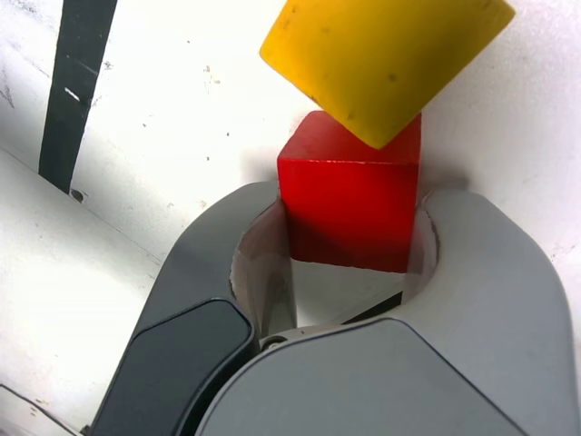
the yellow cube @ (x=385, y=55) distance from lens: 81 millimetres
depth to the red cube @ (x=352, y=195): 104 millimetres
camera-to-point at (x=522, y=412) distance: 48 millimetres
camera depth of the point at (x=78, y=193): 204 millimetres
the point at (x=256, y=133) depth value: 146 millimetres
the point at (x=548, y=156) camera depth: 118 millimetres
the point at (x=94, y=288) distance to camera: 265 millimetres
